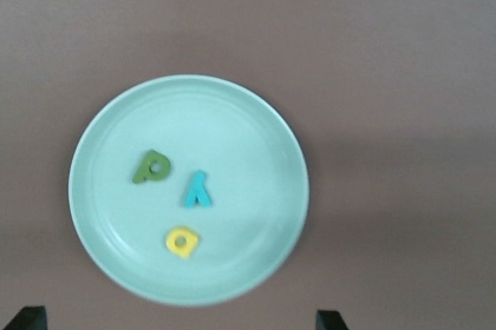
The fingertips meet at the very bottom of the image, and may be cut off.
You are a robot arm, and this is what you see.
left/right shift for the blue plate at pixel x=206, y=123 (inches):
0.2 right
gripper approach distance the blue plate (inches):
9.1
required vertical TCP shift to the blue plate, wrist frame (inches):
2.3 up
